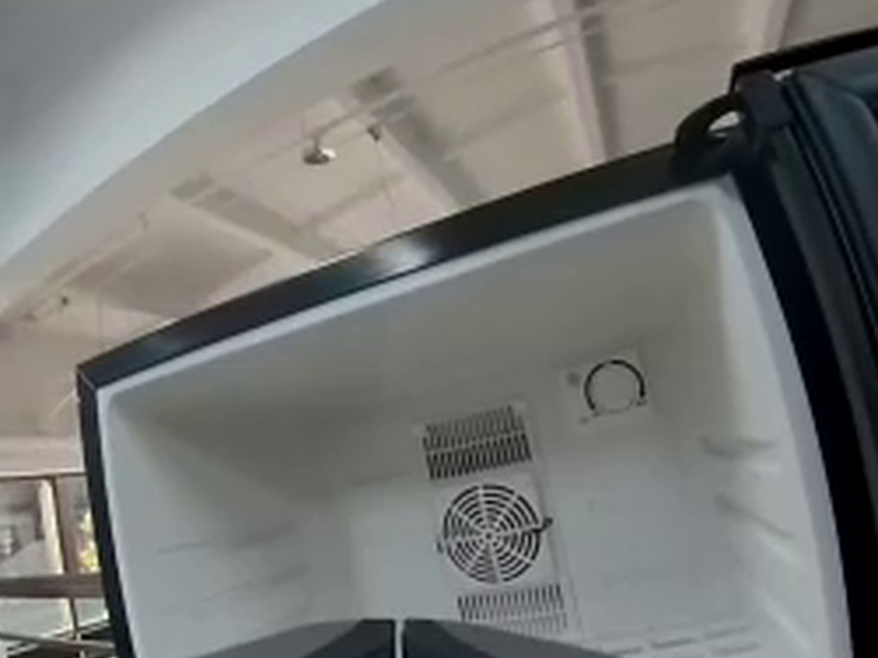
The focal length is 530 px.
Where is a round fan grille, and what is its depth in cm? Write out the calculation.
Location: (491, 530)
Edges: (442, 533), (540, 533)
Apparent span = 540 - 442 = 98 px
True span ≈ 7.9 cm
Distance = focal length × true span / apparent span = 530 × 7.9 / 98 = 42.7 cm
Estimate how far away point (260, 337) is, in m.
0.27
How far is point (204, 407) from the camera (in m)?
0.34
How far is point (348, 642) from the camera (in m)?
0.10
